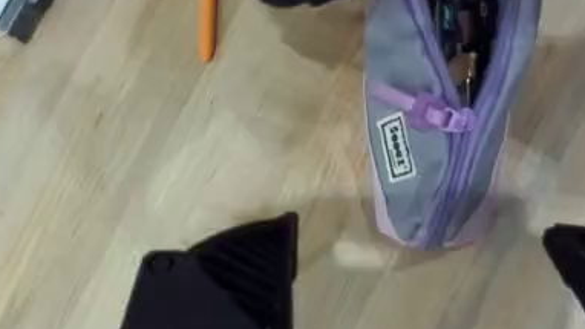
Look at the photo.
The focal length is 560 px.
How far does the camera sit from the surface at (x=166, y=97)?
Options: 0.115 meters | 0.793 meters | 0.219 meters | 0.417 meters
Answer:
0.417 meters
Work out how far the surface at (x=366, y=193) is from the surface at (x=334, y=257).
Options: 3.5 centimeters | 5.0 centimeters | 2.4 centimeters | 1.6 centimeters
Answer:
5.0 centimeters
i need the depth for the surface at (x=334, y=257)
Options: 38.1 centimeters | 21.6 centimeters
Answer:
38.1 centimeters
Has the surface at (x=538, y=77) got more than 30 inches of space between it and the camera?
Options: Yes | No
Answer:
No
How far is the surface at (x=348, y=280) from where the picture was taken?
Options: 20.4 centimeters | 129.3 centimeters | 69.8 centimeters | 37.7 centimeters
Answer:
37.7 centimeters
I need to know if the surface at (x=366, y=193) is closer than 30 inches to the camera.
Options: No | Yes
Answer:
Yes
